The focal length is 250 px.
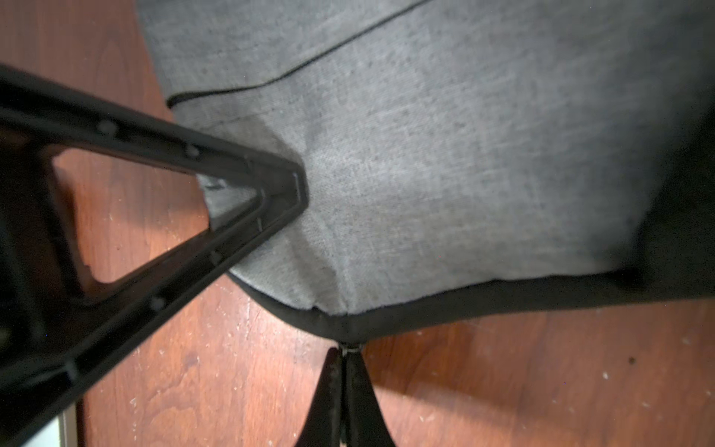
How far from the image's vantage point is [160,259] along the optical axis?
7.6cm

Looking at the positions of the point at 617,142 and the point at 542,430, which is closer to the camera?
the point at 617,142

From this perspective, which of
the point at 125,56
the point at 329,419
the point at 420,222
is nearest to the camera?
the point at 329,419

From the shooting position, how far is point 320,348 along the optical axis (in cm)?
10.6

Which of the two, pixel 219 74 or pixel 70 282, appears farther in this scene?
pixel 219 74

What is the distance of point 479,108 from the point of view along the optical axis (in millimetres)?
72

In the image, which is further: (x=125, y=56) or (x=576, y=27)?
(x=125, y=56)

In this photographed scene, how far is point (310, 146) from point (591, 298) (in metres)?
0.100

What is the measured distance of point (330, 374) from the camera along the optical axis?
0.248 feet

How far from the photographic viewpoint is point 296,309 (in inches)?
4.09

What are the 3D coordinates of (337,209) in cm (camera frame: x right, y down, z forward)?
(-0.4, -0.4, 8.7)

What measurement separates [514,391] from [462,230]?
60 millimetres

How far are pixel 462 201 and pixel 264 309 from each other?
0.285 feet

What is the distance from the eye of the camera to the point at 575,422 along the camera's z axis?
0.086m

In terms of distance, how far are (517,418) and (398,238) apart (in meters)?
0.076

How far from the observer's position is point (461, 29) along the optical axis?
70 mm

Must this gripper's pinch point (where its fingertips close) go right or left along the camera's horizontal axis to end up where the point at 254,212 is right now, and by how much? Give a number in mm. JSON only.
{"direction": "left", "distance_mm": 33}

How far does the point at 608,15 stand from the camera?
2.45 inches

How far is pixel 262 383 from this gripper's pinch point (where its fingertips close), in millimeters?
50

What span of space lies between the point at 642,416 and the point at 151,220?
203 mm

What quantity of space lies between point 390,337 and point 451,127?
73mm

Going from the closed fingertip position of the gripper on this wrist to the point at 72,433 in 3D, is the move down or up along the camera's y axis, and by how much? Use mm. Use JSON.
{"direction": "down", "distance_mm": 69}

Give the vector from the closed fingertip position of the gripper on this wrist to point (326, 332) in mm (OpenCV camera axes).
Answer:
(-10, -11, 2)

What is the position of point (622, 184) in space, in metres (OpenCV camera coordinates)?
(0.074, -0.009, 0.068)

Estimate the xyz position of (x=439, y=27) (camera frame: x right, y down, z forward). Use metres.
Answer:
(0.025, -0.051, 0.071)

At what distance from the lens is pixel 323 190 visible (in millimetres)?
86

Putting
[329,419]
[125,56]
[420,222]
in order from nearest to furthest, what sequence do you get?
[329,419] < [420,222] < [125,56]
